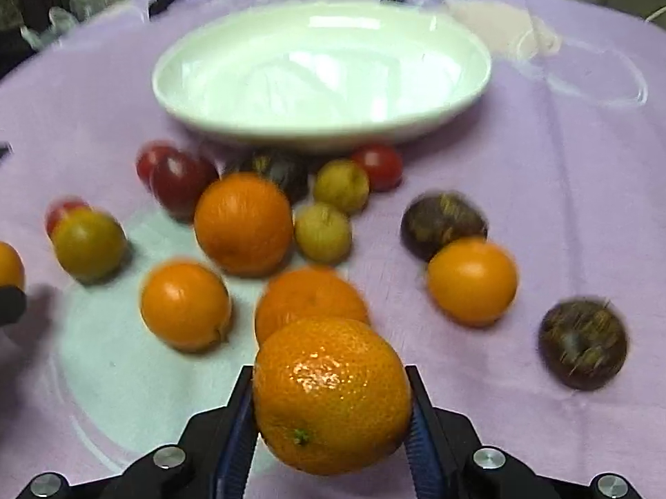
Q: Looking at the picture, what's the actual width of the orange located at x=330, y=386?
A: 4 cm
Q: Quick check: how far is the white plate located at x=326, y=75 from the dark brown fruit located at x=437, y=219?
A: 19 cm
